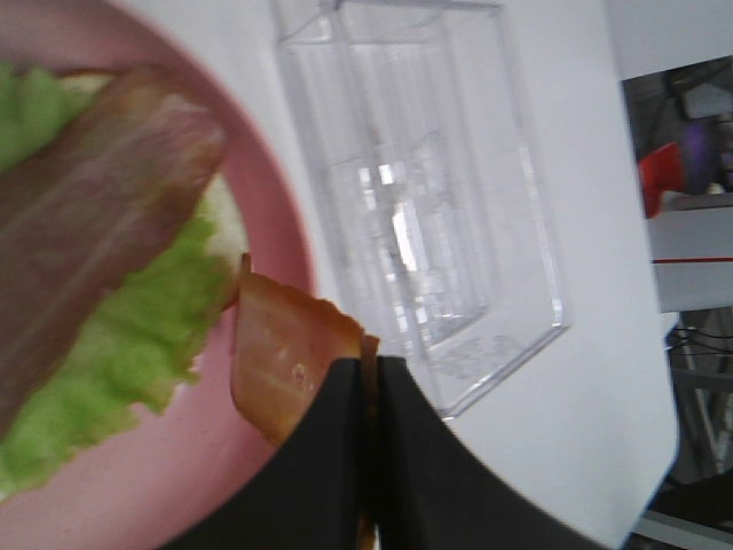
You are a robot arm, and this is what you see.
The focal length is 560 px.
**Question:** depth from camera for the point at column 302, row 171
Answer in a sentence.
**Answer:** From the viewpoint of this photo, the point at column 302, row 171 is 26.7cm away.

**Question:** How far does the point at column 44, row 372 lie from the point of view of this shot? Answer in a sentence.
**Answer:** The point at column 44, row 372 sits 16.0cm from the camera.

**Question:** Determine whether the point at column 670, row 418 or the point at column 691, row 109 is closer to the camera. Answer in a sentence.
**Answer:** Between the point at column 670, row 418 and the point at column 691, row 109, the one more in the foreground is the point at column 670, row 418.

**Question:** Let me know the depth of the point at column 522, row 490. Answer in a sentence.
**Answer:** The camera is separated from the point at column 522, row 490 by 39.3cm.

**Question:** Could you estimate how far the point at column 600, row 485 is from the camera? Answer in a sentence.
**Answer:** The photo places the point at column 600, row 485 at a depth of 47.7cm.

**Question:** Checking: how far is the point at column 707, row 320 from my camera right now? Answer in a sentence.
**Answer:** The distance between the lens and the point at column 707, row 320 is 246.3cm.

**Question:** Say how far the point at column 600, row 485 is from the point at column 691, row 109. Answer in a sentence.
**Answer:** Measured point to point, the point at column 600, row 485 and the point at column 691, row 109 are 291.7cm apart.

